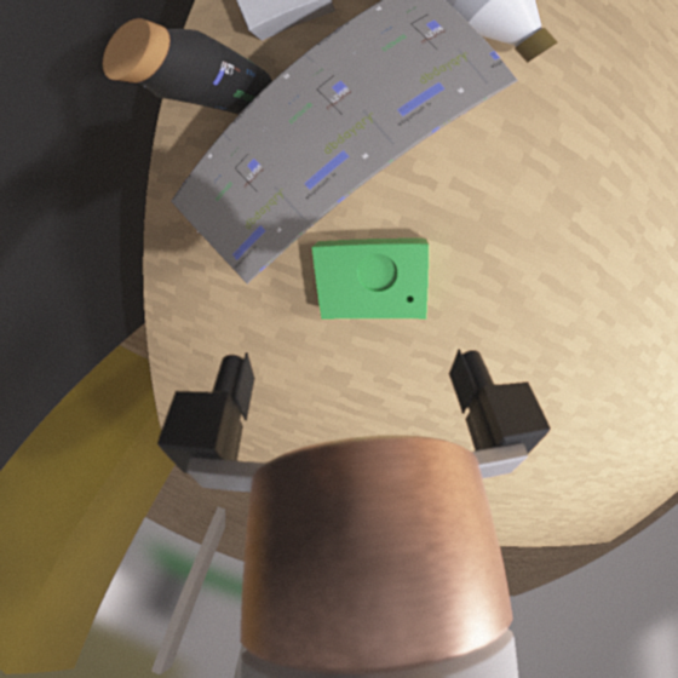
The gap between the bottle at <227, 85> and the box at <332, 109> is 0.017 meters.
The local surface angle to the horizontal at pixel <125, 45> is 0°.
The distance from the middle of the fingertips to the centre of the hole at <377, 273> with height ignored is 0.005 meters.
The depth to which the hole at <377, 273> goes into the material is 0.004 meters.
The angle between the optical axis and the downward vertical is 33°.
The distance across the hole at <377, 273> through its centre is 0.030 meters.
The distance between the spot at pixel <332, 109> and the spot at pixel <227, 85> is 0.064 meters.
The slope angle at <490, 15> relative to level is 60°.
